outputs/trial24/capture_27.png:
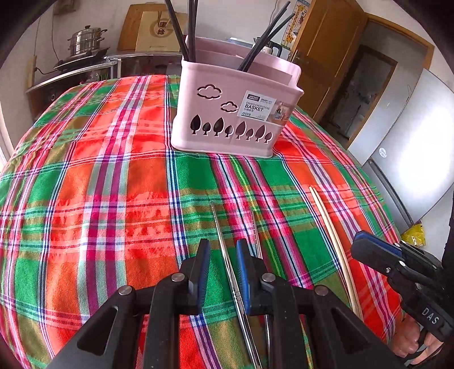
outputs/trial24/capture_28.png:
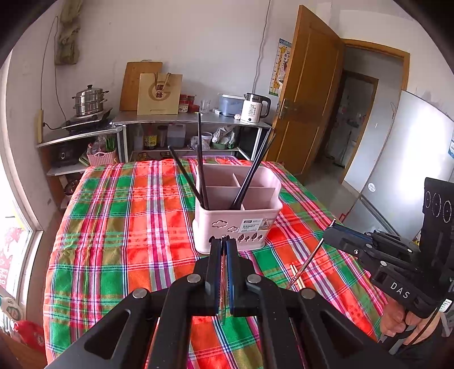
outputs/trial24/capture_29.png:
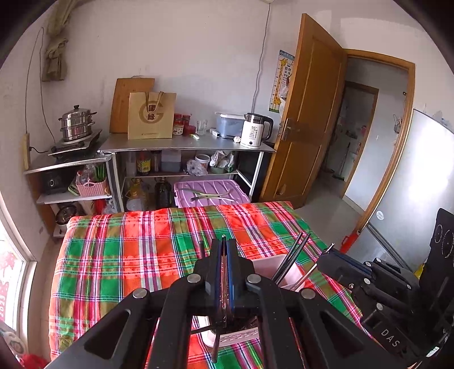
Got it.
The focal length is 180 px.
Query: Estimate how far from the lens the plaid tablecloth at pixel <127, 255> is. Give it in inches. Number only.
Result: 13.7
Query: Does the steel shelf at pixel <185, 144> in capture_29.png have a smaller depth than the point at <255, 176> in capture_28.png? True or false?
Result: False.
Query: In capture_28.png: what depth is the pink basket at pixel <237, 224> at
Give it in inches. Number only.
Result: 11.6
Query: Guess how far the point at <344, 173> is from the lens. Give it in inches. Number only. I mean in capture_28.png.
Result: 98.1
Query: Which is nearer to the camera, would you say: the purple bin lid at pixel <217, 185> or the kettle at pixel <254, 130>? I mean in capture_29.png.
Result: kettle
